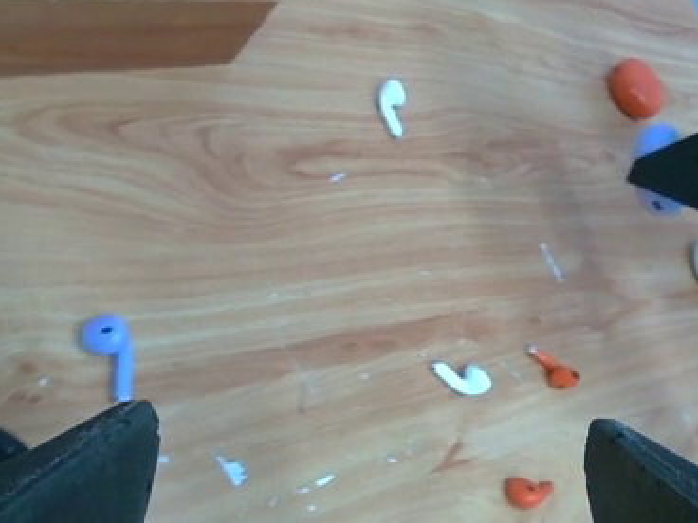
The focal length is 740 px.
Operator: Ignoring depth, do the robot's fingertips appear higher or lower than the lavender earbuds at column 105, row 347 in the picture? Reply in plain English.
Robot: The robot's fingertips are lower in the picture.
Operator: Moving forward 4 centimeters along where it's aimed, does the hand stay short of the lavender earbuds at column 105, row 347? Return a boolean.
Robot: true
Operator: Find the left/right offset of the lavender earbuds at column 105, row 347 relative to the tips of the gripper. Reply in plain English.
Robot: In the left-right direction, the lavender earbuds at column 105, row 347 is displaced from the claw by 0.097 meters left.
